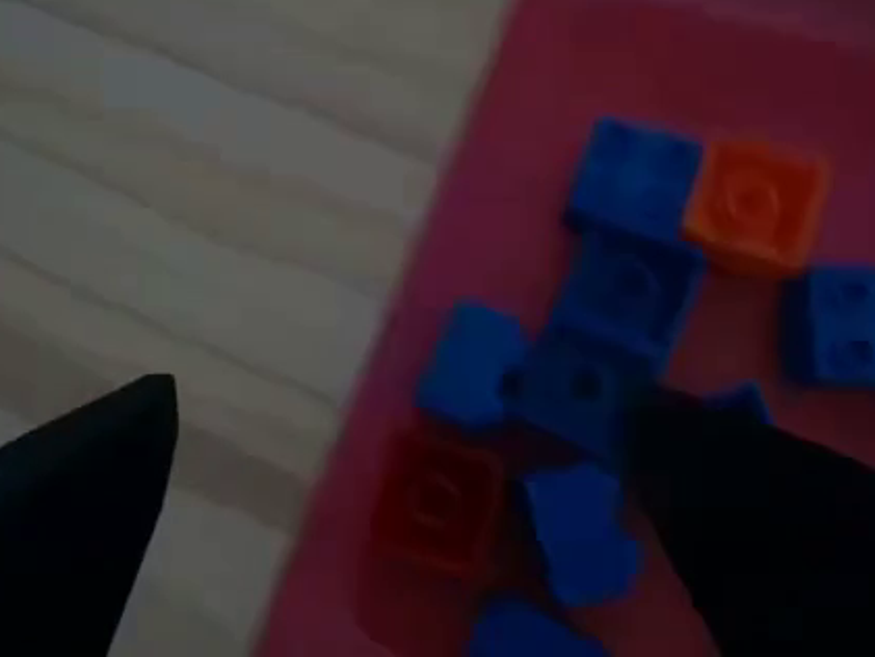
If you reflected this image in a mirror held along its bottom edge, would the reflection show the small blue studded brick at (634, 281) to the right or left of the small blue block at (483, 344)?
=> Right.
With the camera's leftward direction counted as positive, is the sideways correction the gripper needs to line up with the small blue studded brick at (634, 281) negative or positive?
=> Negative.
